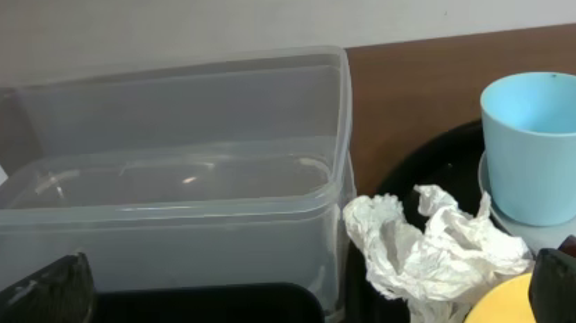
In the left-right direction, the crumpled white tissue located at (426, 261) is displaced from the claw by 60 mm right.
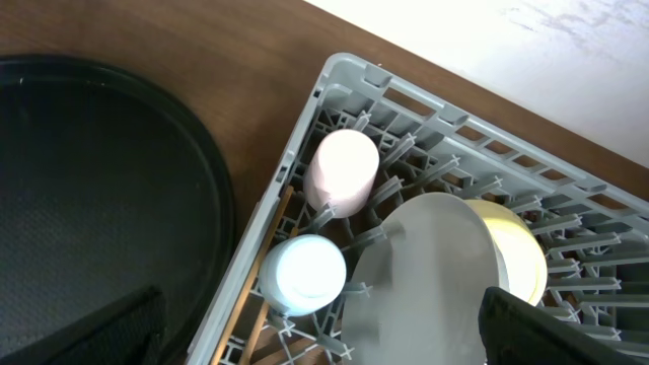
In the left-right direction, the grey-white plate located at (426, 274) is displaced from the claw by 87 mm right.
